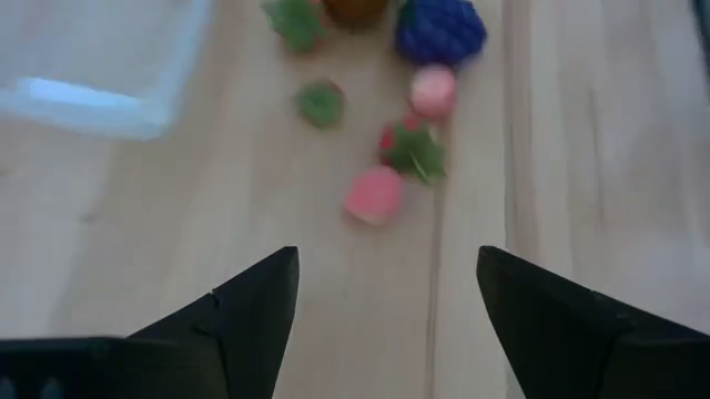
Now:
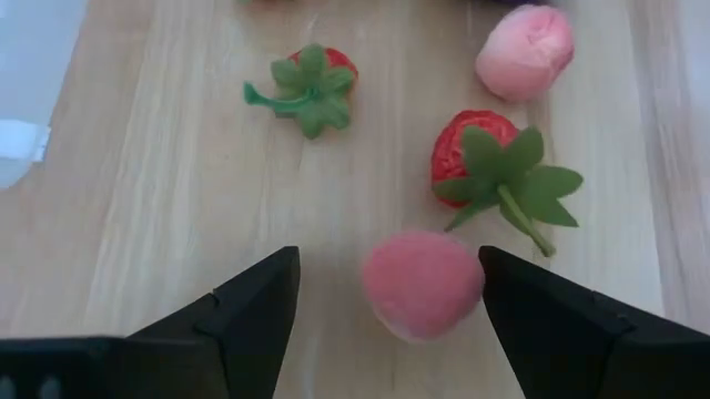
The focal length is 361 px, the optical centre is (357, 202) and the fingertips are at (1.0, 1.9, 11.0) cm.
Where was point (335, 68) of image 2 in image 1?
[332, 92]
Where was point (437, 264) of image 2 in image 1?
[383, 185]
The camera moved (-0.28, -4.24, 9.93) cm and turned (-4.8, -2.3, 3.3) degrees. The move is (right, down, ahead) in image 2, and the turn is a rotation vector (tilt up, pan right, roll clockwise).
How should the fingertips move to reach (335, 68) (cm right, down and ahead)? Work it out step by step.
In image 1: (332, 92)
Lens distortion: small
Corrected for the turn = (332, 92) rotated by (4.8, 2.3, -3.3) degrees = (339, 60)
Shift in y = 60 - 68 = -8 px, too small to triangulate
Depth ≈ 10.9 cm
Right of the camera = (x - centre x) × depth / focal length = (335 - 357) × 10.9 / 361 = -0.7 cm
Down from the camera = (y - centre y) × depth / focal length = (68 - 202) × 10.9 / 361 = -4.0 cm
From the fingertips = (right, down, depth) - fingertips = (-0.7, -4.0, 10.9) - (1.0, 1.9, 11.0) = (-1.7, -5.9, -0.1) cm
Between the fingers? no
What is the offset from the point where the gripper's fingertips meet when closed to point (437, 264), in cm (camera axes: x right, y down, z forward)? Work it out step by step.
In image 1: (383, 185)
Lens distortion: small
Corrected for the turn = (383, 185) rotated by (4.8, 2.3, -3.3) degrees = (396, 152)
Shift in y = 152 - 264 = -112 px
Pixels from centre = 152 - 202 = -50 px
Depth = (focal length × move down - pixels from centre × move ahead) / shift = (361 × (-4.24) - (-50) × 9.93) / (-112) = (-1530.64 - (-496.5)) / (-112) = -1034.14 / (-112) = 9.2 cm
Right of the camera = (x - centre x) × depth / focal length = (437 - 357) × 9.2 / 361 = 2.0 cm
Down from the camera = (y - centre y) × depth / focal length = (264 - 202) × 9.2 / 361 = 1.6 cm
From the fingertips = (right, down, depth) - fingertips = (2.0, 1.6, 9.2) - (1.0, 1.9, 11.0) = (1.0, -0.3, -1.8) cm
Between the fingers? yes
